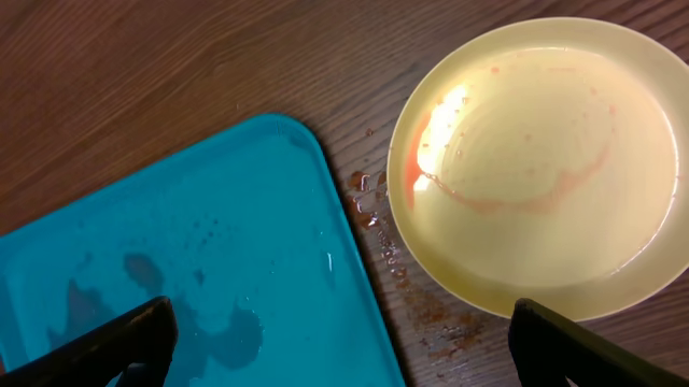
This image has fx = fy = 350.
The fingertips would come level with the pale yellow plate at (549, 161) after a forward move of 0.143 meters.
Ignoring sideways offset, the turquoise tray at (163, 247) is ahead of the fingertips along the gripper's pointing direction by 0.201 meters.
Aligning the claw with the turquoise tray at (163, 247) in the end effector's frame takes 0.168 meters to the left and 0.111 meters down.
